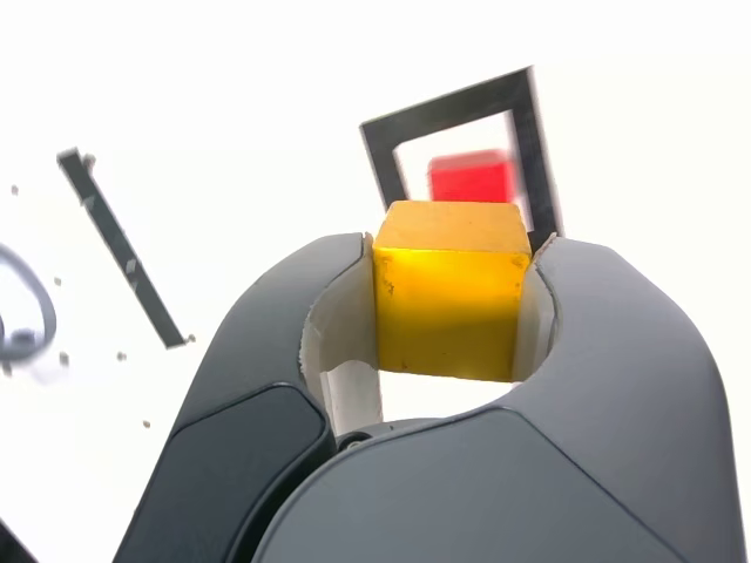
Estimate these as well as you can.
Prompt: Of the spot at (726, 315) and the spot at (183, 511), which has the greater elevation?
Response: It's the spot at (183, 511).

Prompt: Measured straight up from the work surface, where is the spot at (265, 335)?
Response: Its height is 19.9 centimeters.

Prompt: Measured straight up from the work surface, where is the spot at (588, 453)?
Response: Its height is 22.3 centimeters.

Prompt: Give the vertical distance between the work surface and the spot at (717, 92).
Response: It's 0.0 centimeters up.

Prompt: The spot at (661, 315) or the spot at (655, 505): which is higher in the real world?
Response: It's the spot at (655, 505).

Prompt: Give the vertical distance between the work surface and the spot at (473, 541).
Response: It's 23.4 centimeters up.

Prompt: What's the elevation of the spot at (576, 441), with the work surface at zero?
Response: Its height is 22.1 centimeters.

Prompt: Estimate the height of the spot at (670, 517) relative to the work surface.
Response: It's 23.0 centimeters up.

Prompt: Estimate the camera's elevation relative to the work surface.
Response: It's 26.7 centimeters up.

